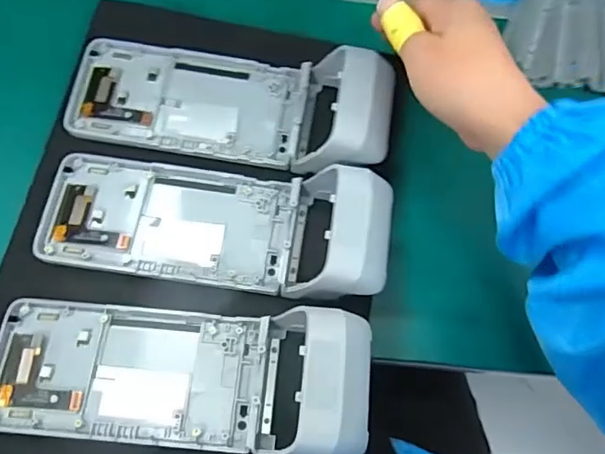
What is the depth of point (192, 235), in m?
0.312
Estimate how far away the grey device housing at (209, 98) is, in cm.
36.6
